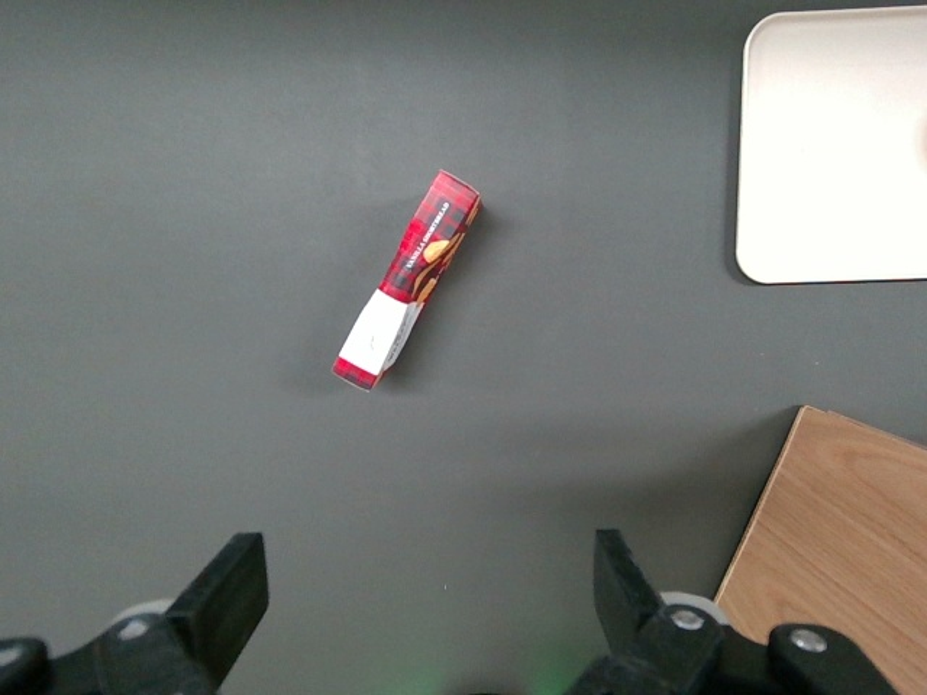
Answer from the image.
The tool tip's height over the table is 45.9cm.
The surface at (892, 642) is 20.7cm above the table.
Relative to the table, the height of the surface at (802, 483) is 5.7cm.
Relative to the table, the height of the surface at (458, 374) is 0.0cm.
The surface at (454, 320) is 0.0cm above the table.
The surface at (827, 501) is 9.9cm above the table.
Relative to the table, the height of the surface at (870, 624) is 18.6cm.
